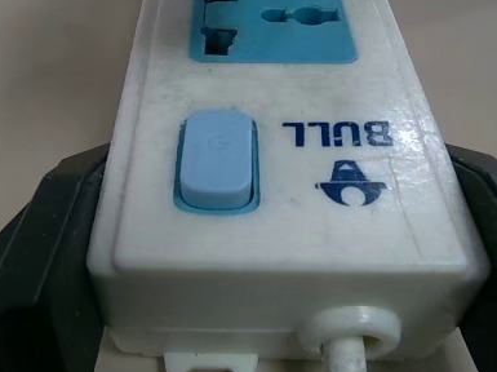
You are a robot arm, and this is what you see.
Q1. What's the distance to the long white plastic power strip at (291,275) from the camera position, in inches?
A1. Around 2.8 inches.

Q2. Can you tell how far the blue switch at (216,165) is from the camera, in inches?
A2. Around 3.1 inches.

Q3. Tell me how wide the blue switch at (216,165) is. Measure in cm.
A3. Around 1.1 centimeters.

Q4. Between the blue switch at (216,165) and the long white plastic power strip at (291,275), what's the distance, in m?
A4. Around 0.019 meters.

